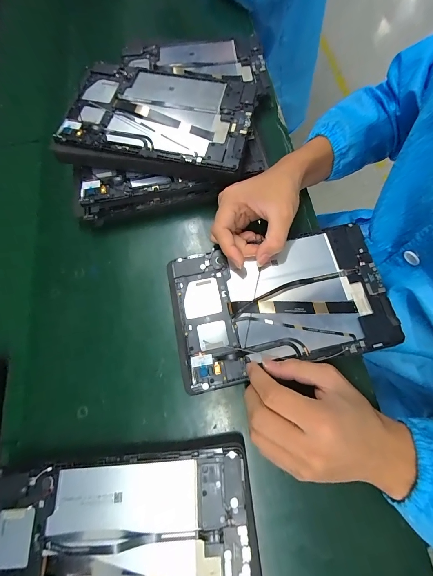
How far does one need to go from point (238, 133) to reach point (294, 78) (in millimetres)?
661

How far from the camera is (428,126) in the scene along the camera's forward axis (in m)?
0.225

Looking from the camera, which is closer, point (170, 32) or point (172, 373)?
point (172, 373)

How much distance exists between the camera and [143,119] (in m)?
0.331

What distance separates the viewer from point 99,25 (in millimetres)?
555

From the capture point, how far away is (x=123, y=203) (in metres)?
0.347

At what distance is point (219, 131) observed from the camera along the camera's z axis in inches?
12.55

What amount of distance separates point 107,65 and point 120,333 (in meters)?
0.373

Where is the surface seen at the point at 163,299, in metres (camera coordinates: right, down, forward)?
(-0.067, 0.009, 0.354)

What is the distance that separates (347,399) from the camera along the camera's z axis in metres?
0.253

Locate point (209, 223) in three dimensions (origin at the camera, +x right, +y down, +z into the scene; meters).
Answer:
(-0.009, -0.096, 0.368)

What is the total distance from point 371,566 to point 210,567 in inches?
6.19

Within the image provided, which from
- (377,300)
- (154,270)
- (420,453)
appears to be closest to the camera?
(420,453)

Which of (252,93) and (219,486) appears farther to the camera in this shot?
(252,93)

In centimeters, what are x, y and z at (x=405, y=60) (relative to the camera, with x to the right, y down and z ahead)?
(23.8, -29.0, 29.2)

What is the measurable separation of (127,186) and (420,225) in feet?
1.171

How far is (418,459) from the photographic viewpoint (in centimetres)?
24.9

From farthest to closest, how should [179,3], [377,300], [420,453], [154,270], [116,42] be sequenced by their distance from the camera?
1. [116,42]
2. [179,3]
3. [154,270]
4. [377,300]
5. [420,453]

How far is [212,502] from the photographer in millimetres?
276

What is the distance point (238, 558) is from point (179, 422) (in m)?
0.118

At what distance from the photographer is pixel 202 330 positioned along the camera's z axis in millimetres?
312

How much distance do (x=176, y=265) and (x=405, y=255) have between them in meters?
0.285

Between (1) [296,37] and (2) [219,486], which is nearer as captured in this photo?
(2) [219,486]
